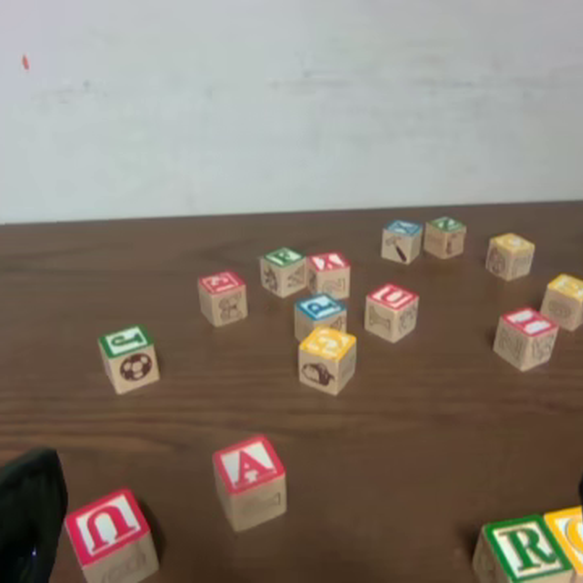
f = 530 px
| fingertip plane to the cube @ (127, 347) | 8.9 inches |
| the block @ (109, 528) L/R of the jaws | left |
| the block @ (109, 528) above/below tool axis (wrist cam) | down by 5.0 inches |
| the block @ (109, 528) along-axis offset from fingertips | 3.7 inches |
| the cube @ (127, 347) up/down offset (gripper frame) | down by 4.5 inches |
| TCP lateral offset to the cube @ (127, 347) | left by 5.0 inches |
